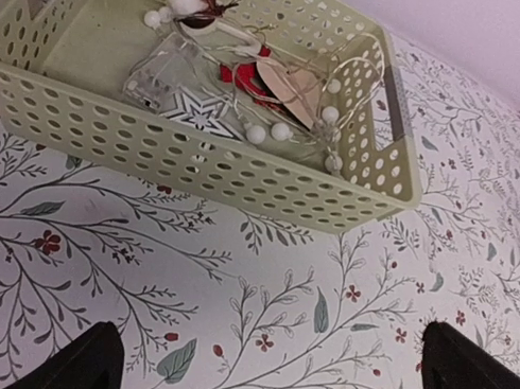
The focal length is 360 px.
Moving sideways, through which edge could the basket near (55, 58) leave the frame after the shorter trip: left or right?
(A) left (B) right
A
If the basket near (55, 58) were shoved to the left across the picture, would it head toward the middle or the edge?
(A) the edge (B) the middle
A
